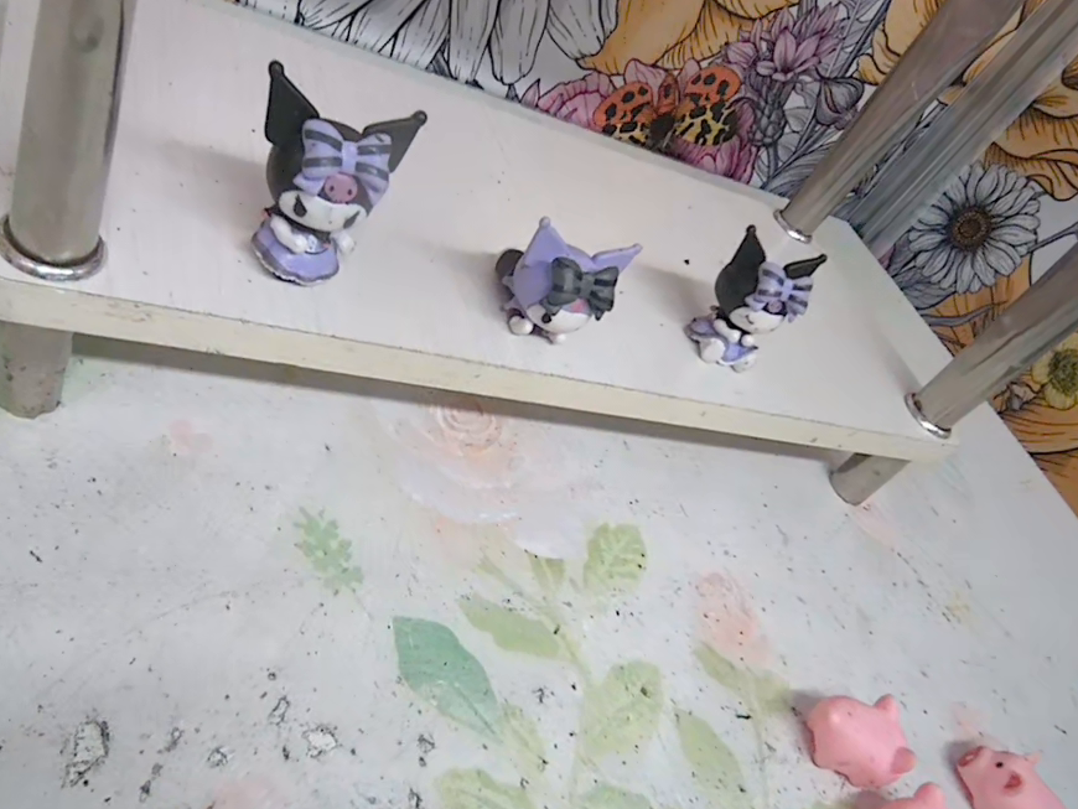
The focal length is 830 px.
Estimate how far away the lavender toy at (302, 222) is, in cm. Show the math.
Actual span: about 5.4 cm
Edge pixels: (283, 279), (336, 124)
Apparent span = sqrt((336 - 283)^2 + (279 - 124)^2) = 164 px
Distance = focal length * actual span / apparent span = 830 * 5.4 / 164 = 27.3 cm
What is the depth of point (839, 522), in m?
0.496
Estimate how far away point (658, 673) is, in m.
0.354
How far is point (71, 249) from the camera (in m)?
0.248
